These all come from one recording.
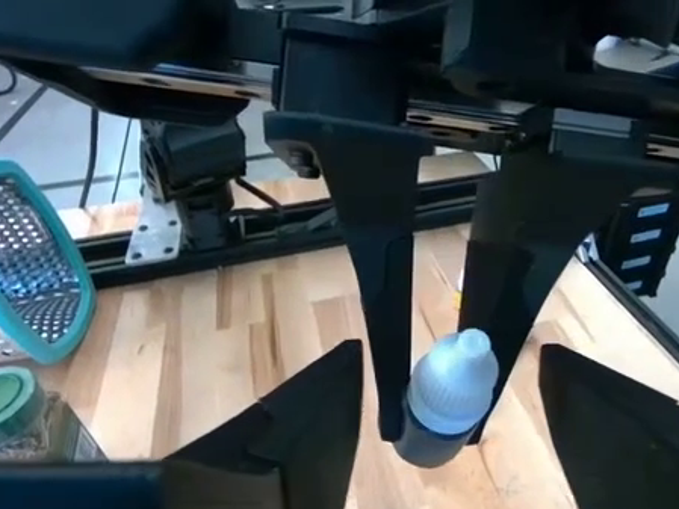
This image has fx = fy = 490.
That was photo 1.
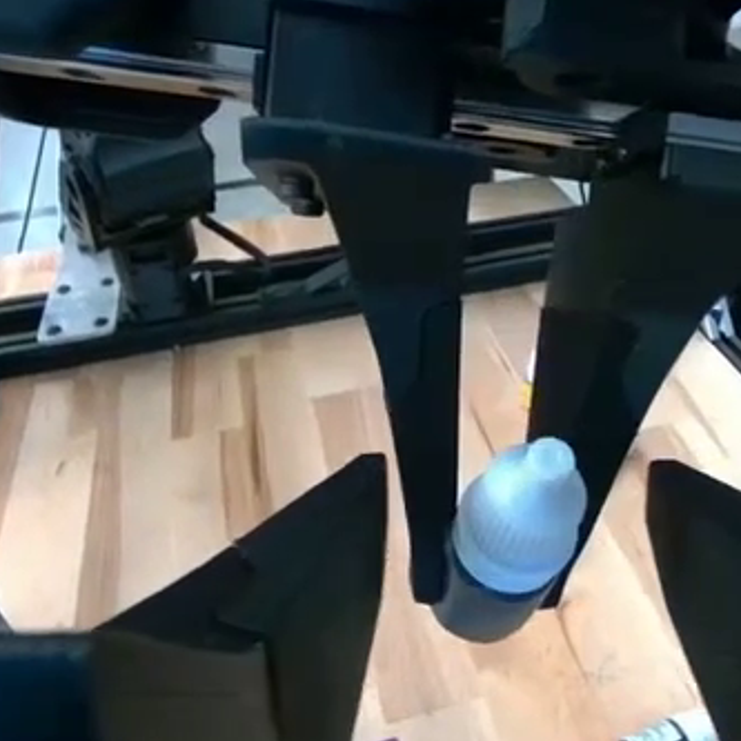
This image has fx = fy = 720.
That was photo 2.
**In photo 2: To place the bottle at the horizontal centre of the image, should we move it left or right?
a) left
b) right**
a) left

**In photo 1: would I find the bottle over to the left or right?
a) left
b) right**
b) right

